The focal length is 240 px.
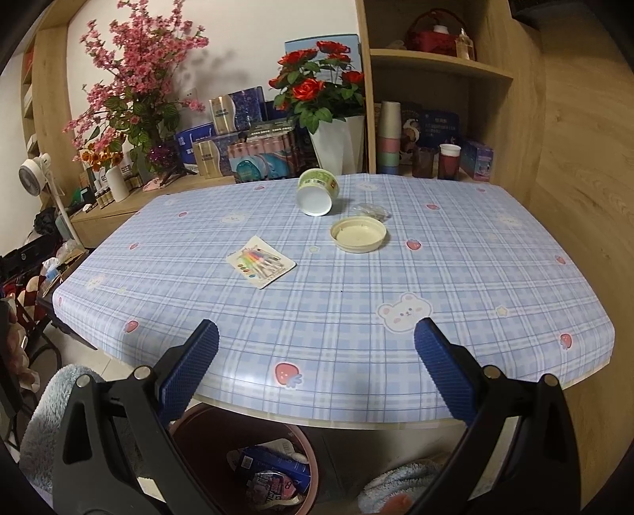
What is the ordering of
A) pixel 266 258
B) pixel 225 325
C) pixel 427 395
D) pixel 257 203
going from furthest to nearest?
1. pixel 257 203
2. pixel 266 258
3. pixel 225 325
4. pixel 427 395

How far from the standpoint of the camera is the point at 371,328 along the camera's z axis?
0.857 ft

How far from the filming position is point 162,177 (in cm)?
101.6

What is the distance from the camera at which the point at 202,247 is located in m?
0.431

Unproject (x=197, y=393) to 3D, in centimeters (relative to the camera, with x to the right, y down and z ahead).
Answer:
(-13.5, 15.7, 21.7)

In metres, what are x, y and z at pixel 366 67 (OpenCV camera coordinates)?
(0.119, -0.457, 0.461)

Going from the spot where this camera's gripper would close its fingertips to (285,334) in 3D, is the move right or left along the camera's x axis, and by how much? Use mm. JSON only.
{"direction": "left", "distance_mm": 37}

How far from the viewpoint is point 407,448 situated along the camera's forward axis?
0.475 m

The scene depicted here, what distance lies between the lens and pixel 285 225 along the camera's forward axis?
461 millimetres

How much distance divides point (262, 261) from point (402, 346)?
0.787ft

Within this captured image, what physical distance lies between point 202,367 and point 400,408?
186 millimetres

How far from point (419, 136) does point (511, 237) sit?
518 mm

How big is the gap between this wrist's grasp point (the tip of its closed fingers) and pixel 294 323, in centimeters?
15.8

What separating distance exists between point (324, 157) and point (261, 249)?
0.400 metres

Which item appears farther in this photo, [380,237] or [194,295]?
[380,237]

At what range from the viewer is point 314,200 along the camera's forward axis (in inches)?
17.92

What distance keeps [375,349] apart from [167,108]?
1237mm

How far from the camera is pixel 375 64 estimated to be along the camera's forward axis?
57.8 centimetres

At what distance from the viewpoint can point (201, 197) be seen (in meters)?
0.661

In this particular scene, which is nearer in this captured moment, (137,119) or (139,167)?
(137,119)

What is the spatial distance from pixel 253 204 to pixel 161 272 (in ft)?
0.892

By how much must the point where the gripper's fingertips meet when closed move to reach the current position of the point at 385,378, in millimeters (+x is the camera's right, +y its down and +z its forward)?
(65, 85, 80)

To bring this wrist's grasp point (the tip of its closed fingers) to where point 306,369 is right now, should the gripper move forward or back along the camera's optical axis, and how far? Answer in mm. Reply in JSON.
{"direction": "forward", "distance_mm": 98}

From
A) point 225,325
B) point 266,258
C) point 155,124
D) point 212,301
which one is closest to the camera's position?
point 225,325

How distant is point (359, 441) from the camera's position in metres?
0.513

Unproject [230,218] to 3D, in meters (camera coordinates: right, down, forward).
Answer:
(-0.194, -0.080, 0.518)

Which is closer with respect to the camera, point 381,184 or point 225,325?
point 225,325
